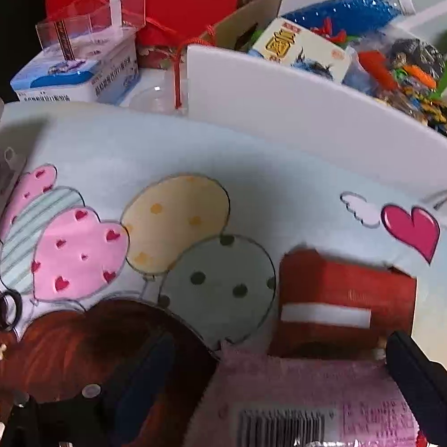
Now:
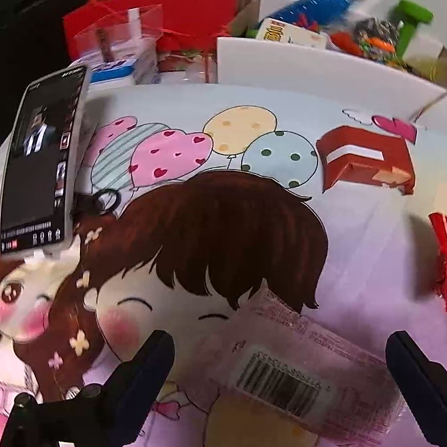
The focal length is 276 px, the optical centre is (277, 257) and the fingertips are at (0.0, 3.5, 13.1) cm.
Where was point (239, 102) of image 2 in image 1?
[188, 166]
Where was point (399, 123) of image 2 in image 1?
[419, 217]
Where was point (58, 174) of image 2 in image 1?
out of view
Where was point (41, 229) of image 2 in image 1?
out of view
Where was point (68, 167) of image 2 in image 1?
out of view
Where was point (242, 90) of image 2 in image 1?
[207, 133]
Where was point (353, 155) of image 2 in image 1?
[319, 325]
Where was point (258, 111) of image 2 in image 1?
[208, 191]
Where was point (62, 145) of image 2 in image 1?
out of view
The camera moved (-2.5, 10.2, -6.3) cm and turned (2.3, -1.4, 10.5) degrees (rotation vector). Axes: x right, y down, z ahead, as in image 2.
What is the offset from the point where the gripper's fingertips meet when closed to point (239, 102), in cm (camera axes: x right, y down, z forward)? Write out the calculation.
In image 1: (188, 166)
Lens distortion: too large to triangulate
Depth by eye ~ 22.3 cm
Right of the camera ~ -3.6 cm
Down from the camera ~ -14.2 cm
From the fingertips = (right, down, depth) - fingertips = (-3.6, -14.2, 22.3) - (0.0, 3.5, 13.1) = (-3.6, -17.7, 9.2) cm
Is that point where the fingertips would close? no
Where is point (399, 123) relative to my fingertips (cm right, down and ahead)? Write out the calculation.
In image 1: (419, 217)
Lens distortion: too large to triangulate
Depth by eye ~ 24.6 cm
Right of the camera ~ 12.8 cm
Down from the camera ~ -14.2 cm
From the fingertips = (right, down, depth) - fingertips = (12.8, -14.2, 24.6) - (0.0, 3.5, 13.1) = (12.8, -17.7, 11.5) cm
Is that point where the fingertips would close? no
